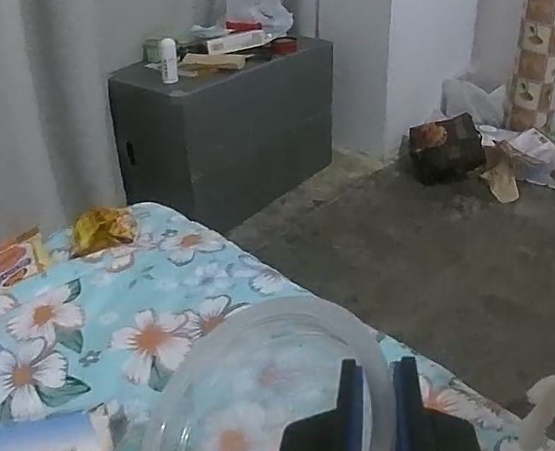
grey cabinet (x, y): (224, 139)
